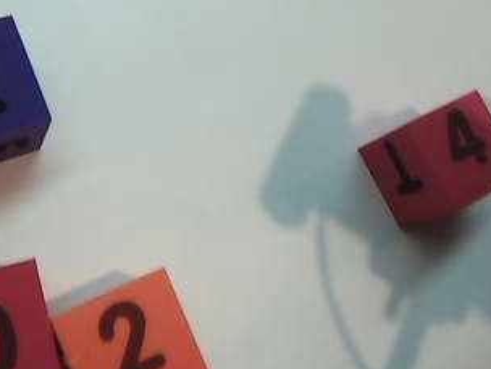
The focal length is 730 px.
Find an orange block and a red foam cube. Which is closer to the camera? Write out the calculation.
Orange block: at (126, 340), depth ~ 29.5 cm
Red foam cube: at (446, 159), depth ~ 37.1 cm
Compare the depths: 29.5 < 37.1
Closer to the camera: orange block
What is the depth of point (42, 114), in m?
0.310
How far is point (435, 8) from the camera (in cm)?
46.0
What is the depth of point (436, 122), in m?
0.375
